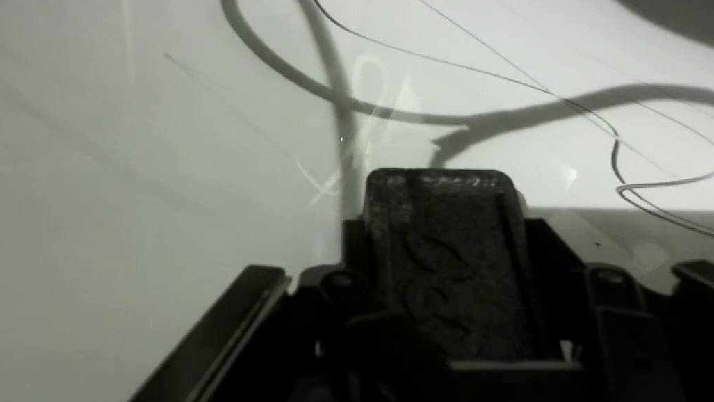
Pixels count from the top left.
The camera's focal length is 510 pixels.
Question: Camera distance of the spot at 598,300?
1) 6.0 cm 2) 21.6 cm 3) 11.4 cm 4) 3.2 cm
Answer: 3

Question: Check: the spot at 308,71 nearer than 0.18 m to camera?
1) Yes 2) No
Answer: 2

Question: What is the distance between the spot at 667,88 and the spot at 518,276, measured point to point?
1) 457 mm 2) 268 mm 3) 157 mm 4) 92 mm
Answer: 2

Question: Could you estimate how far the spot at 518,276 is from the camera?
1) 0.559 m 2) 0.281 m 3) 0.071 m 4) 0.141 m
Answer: 4

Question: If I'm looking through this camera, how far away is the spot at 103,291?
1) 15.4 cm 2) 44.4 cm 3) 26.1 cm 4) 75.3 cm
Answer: 1

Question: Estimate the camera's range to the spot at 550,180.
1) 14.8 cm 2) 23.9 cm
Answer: 2

